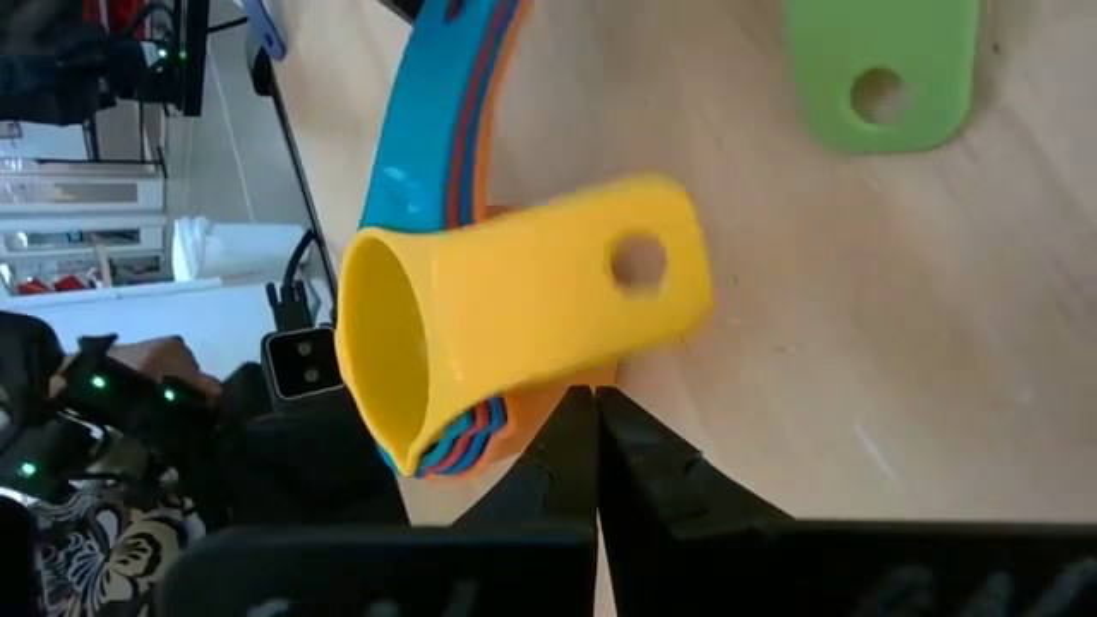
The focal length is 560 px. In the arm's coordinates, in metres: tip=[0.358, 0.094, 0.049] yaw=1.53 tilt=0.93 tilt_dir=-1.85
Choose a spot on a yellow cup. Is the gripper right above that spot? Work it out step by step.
Yellow cup: pixel (516, 326)
Where the gripper would land: (759, 363)
Offset right in the image ≈ -0.017 m
Offset up in the image ≈ 0.014 m
Image right, in the arm's axes = (cos(yaw), sin(yaw)) = (cos(1.53), sin(1.53)) = (0.041, 0.999)
Image up, in the arm's axes = (-sin(yaw), cos(yaw)) = (-0.999, 0.041)
Move = offset right × image right + offset up × image up = -0.017 × (0.041, 0.999) + 0.014 × (-0.999, 0.041) = (-0.015, -0.016) m
Target = tip + move = (0.358, 0.094) + (-0.015, -0.016) = (0.343, 0.078) m
Length of the move = √((-0.015)² + (-0.016)²) = 0.022 m
Lined up (within 0.02 m)? 0.022 ≥ 0.02, so no
